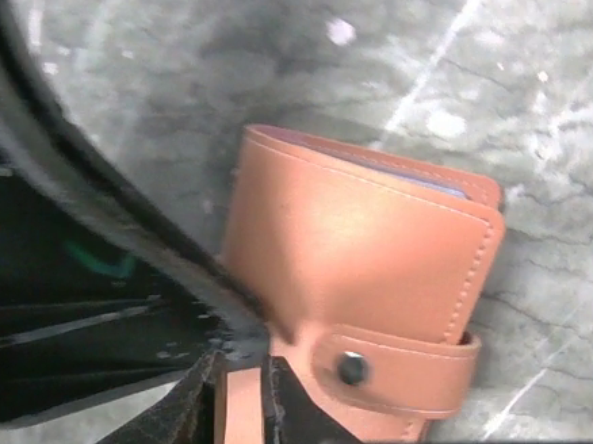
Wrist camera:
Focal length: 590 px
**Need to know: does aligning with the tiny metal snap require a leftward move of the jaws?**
No

